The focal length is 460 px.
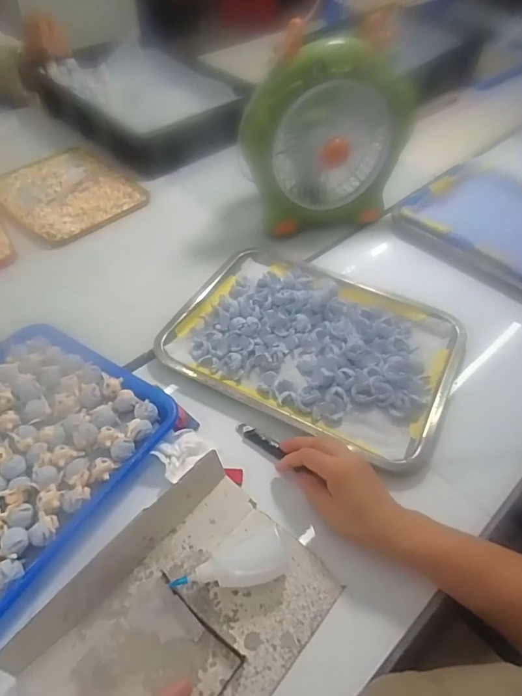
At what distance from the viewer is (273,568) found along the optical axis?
431mm

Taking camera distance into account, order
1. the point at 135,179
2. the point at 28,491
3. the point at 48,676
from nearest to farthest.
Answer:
1. the point at 48,676
2. the point at 28,491
3. the point at 135,179

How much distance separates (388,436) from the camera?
0.526 meters

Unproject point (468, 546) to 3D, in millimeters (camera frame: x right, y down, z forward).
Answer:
(176, 169, 389)

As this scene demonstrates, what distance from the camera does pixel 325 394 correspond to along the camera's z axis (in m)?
0.546

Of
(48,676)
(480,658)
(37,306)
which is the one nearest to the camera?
(48,676)

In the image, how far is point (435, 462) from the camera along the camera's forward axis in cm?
50.6

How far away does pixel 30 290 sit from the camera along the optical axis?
66.8 centimetres

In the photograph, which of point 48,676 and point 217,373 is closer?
point 48,676

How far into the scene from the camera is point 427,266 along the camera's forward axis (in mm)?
771

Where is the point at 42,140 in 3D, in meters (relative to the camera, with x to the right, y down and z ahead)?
(-0.482, -0.457, 1.010)

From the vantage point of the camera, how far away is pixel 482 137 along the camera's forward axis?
98.6cm

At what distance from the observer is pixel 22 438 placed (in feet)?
1.593

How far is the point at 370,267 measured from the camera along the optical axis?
84.8cm

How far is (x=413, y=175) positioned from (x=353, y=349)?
52.6 centimetres

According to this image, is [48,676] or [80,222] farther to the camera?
[80,222]

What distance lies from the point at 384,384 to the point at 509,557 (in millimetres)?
220

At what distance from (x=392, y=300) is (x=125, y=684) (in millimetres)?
545

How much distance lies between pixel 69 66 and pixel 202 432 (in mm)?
976

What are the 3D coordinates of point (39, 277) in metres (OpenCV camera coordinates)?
(-0.331, -0.106, 0.685)

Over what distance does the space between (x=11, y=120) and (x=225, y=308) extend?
77.6cm

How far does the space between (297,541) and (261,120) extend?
1.766 ft
